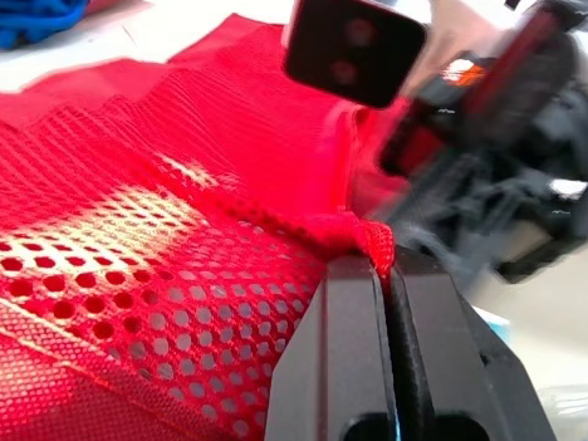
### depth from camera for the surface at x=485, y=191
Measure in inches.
4.7

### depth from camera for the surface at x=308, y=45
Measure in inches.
5.8

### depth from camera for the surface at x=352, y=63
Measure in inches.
5.8

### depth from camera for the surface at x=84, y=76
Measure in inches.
11.7

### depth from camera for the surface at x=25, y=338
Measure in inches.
3.1

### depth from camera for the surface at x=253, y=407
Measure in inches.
3.3

